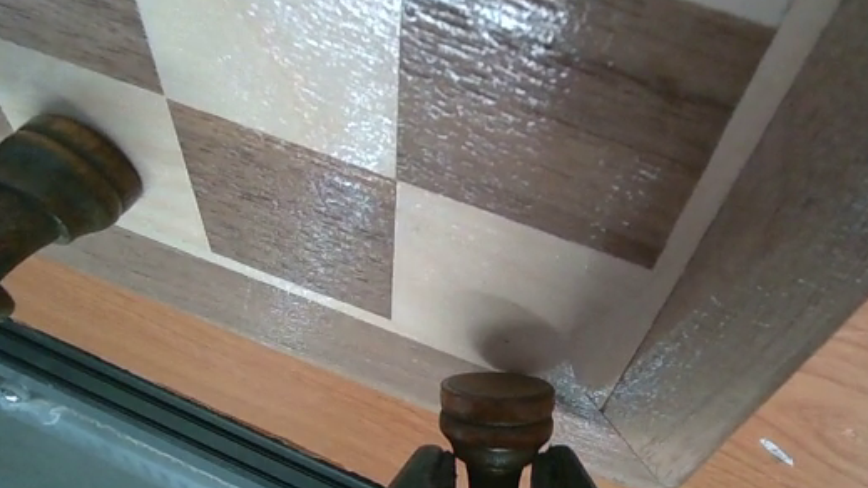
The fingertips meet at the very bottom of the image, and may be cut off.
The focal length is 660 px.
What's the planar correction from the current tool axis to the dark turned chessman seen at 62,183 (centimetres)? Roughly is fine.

6 left / 4 up

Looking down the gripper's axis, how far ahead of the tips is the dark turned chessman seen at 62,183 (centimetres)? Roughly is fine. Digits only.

1

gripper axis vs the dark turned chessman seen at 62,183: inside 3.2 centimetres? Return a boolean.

false

